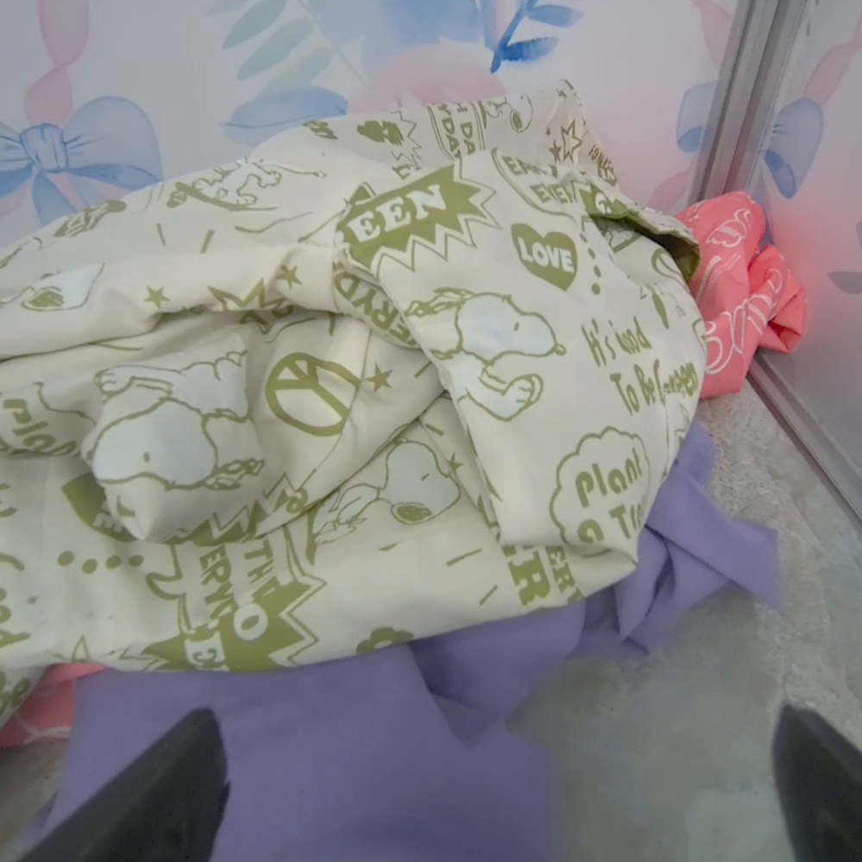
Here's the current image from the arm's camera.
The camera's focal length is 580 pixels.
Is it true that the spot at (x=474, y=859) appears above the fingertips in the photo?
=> no
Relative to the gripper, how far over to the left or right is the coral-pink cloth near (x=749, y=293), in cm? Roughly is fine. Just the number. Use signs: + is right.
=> 16
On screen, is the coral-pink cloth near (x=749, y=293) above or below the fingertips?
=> above
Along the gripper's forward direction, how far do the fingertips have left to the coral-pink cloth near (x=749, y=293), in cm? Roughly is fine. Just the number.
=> 29
